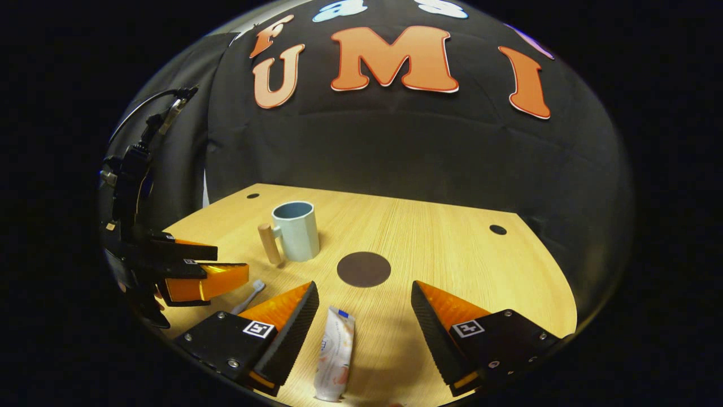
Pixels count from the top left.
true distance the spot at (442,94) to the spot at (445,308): 49.2 cm
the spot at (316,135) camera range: 52.4 cm
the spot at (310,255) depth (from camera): 30.3 cm
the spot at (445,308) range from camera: 9.2 cm
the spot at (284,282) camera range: 25.0 cm
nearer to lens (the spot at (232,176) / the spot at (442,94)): The spot at (442,94)
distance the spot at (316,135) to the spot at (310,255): 42.7 cm
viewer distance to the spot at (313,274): 27.2 cm
